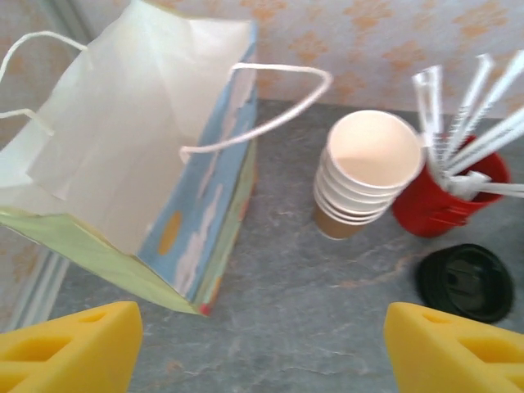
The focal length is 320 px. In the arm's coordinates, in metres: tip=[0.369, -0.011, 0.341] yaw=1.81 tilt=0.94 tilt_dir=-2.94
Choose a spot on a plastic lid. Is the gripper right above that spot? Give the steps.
Plastic lid: pixel (463, 280)
Going straight down, the gripper lands at: (254, 354)
Gap right in the picture ≈ 0.248 m
Gap up in the picture ≈ 0.074 m
Picture right, in the arm's axes = (cos(yaw), sin(yaw)) = (cos(1.81), sin(1.81)) = (-0.237, 0.972)
Picture up, in the arm's axes = (-sin(yaw), cos(yaw)) = (-0.972, -0.237)
Move = gap right × picture right + gap up × picture up = 0.248 × (-0.237, 0.972) + 0.074 × (-0.972, -0.237) = (-0.131, 0.224) m
Target = tip + move = (0.369, -0.011) + (-0.131, 0.224) = (0.238, 0.213) m
Length of the move = √((-0.131)² + 0.224²) = 0.259 m
Lined up (within 0.02 m)? 0.259 ≥ 0.02, so no
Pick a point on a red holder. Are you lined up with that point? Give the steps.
Red holder: pixel (424, 209)
Going straight down, the gripper lands at: (254, 354)
Gap right in the picture ≈ 0.211 m
Gap up in the picture ≈ 0.157 m
Picture right, in the arm's axes = (cos(yaw), sin(yaw)) = (cos(1.81), sin(1.81)) = (-0.237, 0.972)
Picture up, in the arm's axes = (-sin(yaw), cos(yaw)) = (-0.972, -0.237)
Move = gap right × picture right + gap up × picture up = 0.211 × (-0.237, 0.972) + 0.157 × (-0.972, -0.237) = (-0.203, 0.168) m
Target = tip + move = (0.369, -0.011) + (-0.203, 0.168) = (0.166, 0.157) m
Length of the move = √((-0.203)² + 0.168²) = 0.264 m
Lined up (within 0.02 m)? 0.264 ≥ 0.02, so no
